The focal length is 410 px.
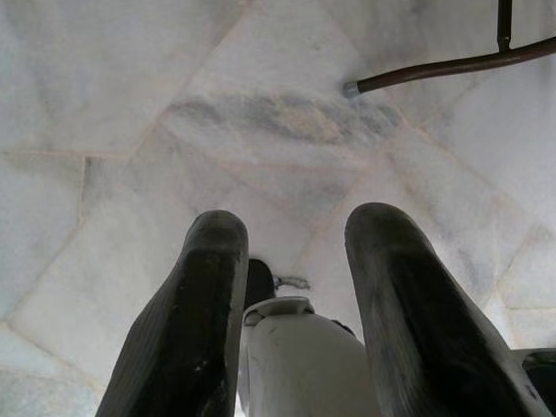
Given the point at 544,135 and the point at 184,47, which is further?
the point at 544,135

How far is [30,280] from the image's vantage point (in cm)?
59.6

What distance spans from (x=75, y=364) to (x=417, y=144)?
0.642 metres

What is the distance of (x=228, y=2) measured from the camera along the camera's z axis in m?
0.654

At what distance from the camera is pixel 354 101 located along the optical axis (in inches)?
26.48

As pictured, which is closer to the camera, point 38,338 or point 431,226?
point 38,338

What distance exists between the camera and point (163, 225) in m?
0.620

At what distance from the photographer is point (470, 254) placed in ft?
2.245

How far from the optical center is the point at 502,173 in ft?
2.307

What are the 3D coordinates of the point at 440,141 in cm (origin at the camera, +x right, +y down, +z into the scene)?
(27.5, -11.4, 68.9)

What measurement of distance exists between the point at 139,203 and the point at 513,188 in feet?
2.059

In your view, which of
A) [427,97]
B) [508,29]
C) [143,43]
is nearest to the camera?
[508,29]

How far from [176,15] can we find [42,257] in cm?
43.1

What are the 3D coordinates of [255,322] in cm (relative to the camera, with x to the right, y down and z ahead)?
(-2.1, 10.2, 36.1)

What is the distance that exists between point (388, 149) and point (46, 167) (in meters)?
0.541

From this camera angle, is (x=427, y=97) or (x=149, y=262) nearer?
(x=149, y=262)

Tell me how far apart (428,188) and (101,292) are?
1.799 ft

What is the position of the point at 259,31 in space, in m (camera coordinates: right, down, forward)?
(-0.031, -0.289, 0.658)

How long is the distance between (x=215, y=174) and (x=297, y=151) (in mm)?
137

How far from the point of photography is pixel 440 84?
2.285 feet

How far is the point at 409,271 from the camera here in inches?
2.85

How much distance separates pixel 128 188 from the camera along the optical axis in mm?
618

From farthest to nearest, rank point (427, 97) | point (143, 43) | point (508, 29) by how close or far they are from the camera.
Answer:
point (427, 97)
point (143, 43)
point (508, 29)
